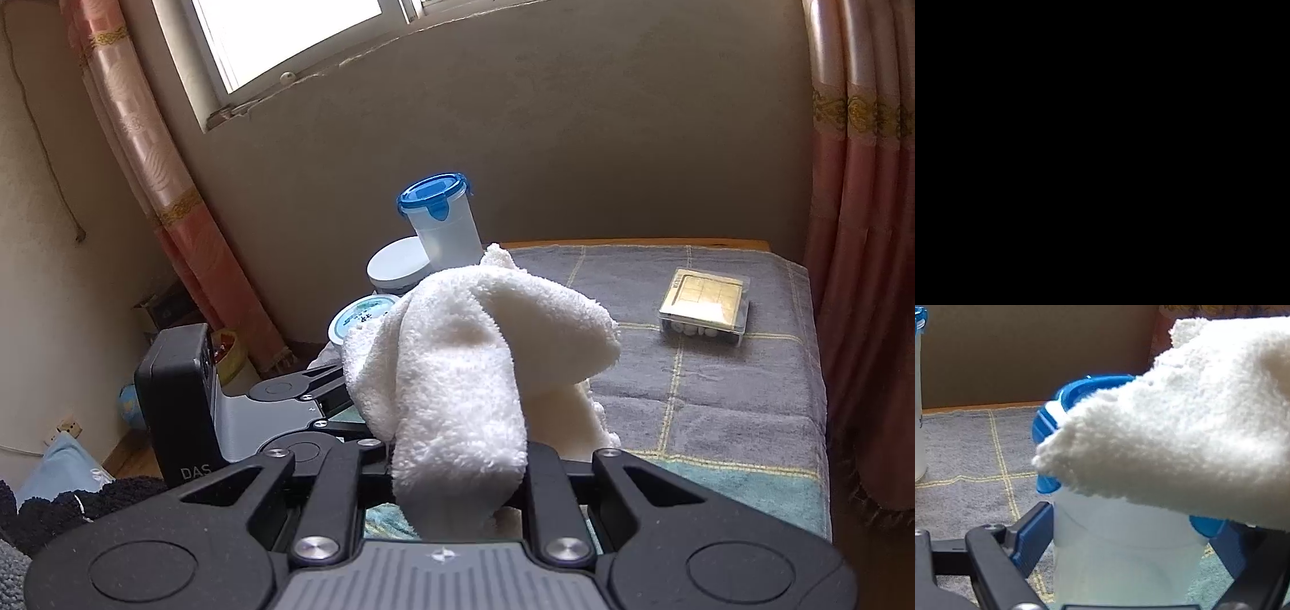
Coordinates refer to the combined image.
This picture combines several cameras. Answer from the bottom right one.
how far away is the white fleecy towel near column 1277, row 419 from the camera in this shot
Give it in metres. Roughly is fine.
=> ~0.07 m.
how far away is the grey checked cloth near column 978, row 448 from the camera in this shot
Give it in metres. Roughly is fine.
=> ~0.40 m.
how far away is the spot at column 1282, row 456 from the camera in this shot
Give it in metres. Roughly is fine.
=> ~0.07 m.
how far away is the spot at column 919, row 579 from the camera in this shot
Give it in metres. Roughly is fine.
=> ~0.07 m.
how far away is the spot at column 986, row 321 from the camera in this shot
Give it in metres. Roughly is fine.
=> ~0.63 m.
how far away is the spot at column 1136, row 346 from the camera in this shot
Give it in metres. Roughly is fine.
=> ~0.81 m.
